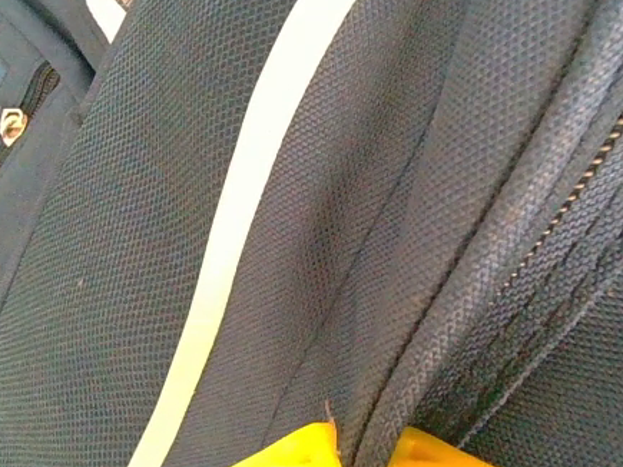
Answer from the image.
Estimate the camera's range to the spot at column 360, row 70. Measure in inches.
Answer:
4 in
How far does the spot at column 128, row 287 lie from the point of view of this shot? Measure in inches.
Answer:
5 in
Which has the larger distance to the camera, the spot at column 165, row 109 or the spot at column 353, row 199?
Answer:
the spot at column 165, row 109
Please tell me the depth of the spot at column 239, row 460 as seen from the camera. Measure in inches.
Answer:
4 in
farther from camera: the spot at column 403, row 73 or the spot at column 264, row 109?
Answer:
the spot at column 264, row 109
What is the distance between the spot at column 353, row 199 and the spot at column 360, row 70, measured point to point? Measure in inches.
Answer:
1 in
